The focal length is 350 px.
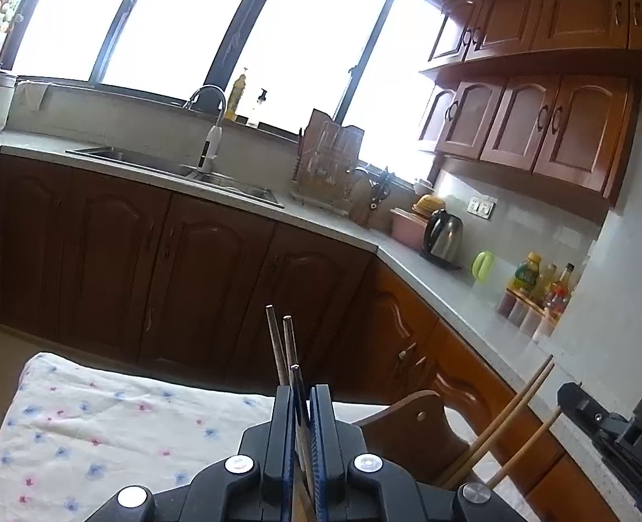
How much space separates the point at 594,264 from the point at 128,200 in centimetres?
137.0

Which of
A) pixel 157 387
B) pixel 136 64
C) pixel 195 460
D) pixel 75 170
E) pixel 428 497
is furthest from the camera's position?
pixel 136 64

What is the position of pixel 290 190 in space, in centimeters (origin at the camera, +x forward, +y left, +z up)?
(162.9, 14.3, 33.7)

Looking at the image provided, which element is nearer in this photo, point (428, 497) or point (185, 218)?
point (428, 497)

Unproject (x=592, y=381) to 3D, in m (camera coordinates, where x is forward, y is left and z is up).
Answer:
(0.628, -0.678, -0.264)

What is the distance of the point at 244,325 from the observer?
1222 mm

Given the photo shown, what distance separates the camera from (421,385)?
0.80 m

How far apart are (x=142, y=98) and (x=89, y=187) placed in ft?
2.28

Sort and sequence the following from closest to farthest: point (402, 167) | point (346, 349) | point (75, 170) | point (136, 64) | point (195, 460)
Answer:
point (195, 460)
point (75, 170)
point (346, 349)
point (136, 64)
point (402, 167)

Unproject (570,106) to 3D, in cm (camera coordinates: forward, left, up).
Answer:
(83.4, -80.7, 53.0)

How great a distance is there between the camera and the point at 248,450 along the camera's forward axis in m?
0.08

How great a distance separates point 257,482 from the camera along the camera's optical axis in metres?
0.07

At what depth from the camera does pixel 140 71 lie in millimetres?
1435

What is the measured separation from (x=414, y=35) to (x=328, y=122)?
91.0 cm

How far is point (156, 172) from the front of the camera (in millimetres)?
1038

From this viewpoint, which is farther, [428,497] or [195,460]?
[195,460]

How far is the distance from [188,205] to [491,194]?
133.2cm

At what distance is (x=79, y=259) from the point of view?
3.234ft

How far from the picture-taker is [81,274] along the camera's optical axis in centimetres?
100.5

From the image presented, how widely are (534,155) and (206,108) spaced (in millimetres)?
1349

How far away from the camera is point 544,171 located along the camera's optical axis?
0.91 m

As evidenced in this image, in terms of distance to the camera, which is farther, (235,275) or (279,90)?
(279,90)

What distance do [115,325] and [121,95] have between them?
1.07 meters
